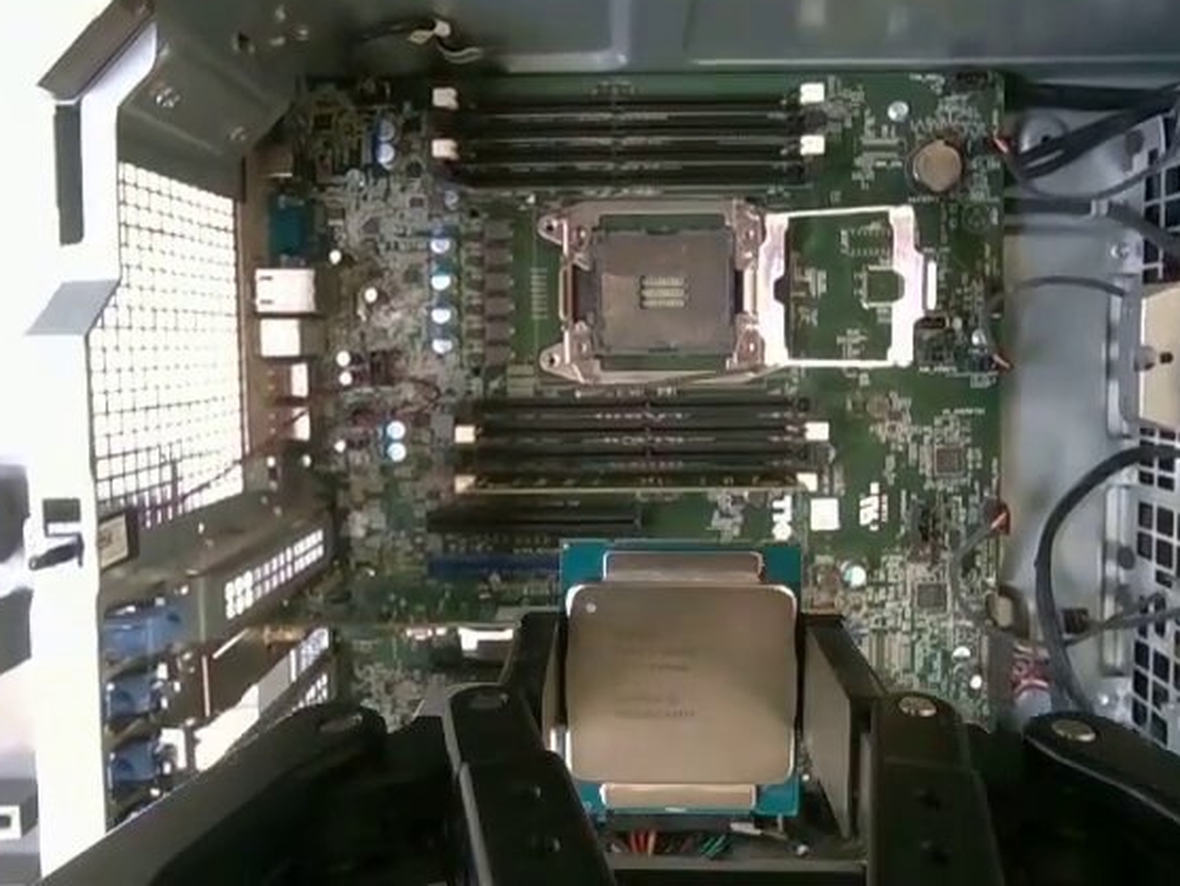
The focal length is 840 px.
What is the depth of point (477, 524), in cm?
35.2
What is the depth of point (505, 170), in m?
0.349
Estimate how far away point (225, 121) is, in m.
0.276
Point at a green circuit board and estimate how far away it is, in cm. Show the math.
Location: (884, 276)
Endpoints: (338, 397), (997, 394)
Apparent size = √((997 − 338)² + (397 − 394)²) = 659 px
Physical size ≈ 28.0 cm
Depth = focal length × physical size / apparent size = 840 × 28.0 / 659 = 35.7 cm
